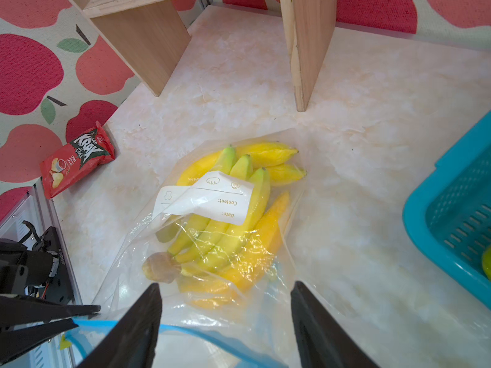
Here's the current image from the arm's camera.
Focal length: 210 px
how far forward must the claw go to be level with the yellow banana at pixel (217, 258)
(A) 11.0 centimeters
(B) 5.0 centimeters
A
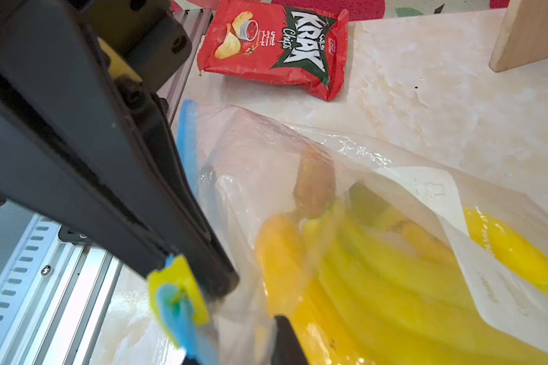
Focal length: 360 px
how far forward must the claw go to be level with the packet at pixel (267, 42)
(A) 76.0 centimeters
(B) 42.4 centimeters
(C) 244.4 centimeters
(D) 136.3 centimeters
B
